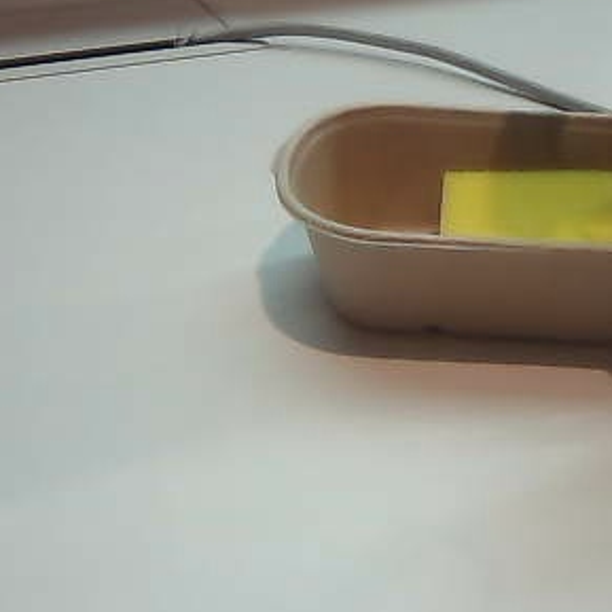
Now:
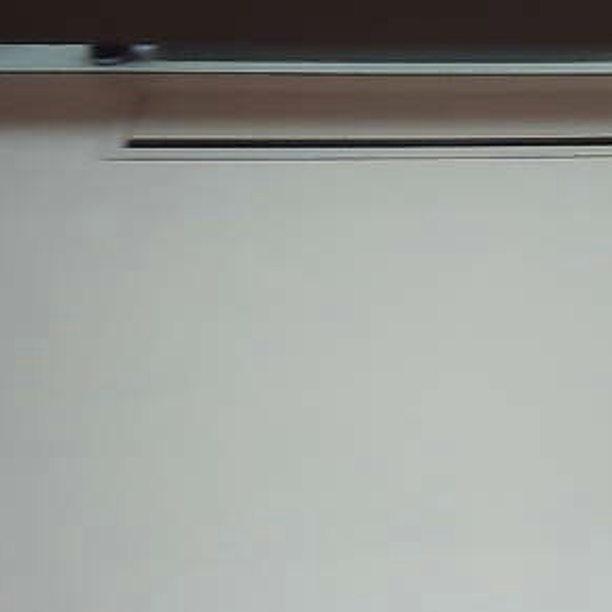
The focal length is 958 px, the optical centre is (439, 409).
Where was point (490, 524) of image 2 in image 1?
out of view
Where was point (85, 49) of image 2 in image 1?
out of view
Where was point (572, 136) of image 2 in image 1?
[52, 53]
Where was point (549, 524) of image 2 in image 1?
out of view
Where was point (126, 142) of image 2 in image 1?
out of view
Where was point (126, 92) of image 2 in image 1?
out of view
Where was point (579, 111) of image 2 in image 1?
[61, 25]
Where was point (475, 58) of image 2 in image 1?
out of view
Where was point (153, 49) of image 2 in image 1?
out of view
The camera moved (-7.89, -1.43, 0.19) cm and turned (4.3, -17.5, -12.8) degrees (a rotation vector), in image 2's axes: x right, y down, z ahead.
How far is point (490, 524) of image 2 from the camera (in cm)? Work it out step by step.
Same point in image 1: out of view, so can't triangulate
Estimated depth ≈ 30.3 cm
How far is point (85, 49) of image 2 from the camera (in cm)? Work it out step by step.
Same point in image 1: out of view, so can't triangulate
Estimated depth ≈ 63.3 cm
